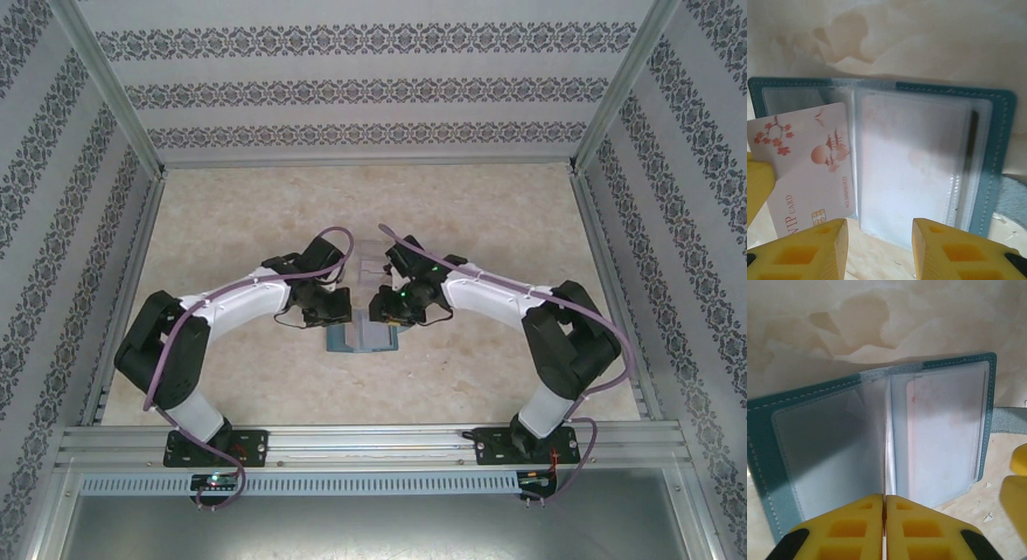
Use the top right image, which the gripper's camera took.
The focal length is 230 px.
<question>How far does the card holder at pixel (992,157) sit to either side of the jaws?</question>
<answer>Right by 5.4 centimetres</answer>
<question>Specify the displacement of the fingertips to the pale card at pixel (806,169), resolved along the gripper's left-right, up-down and forward-back axes.</question>
<answer>Left by 4.2 centimetres, then up by 0.2 centimetres, then forward by 4.2 centimetres</answer>
<question>In the end effector frame, what up/down move lines me up with the card holder at pixel (992,157)?</question>
<answer>Up by 1.8 centimetres</answer>
<question>Question for the scene: gripper goes 4 centimetres ahead in its facing direction — is the card holder at pixel (992,157) still beyond it? Reply YES or NO.</question>
<answer>NO</answer>
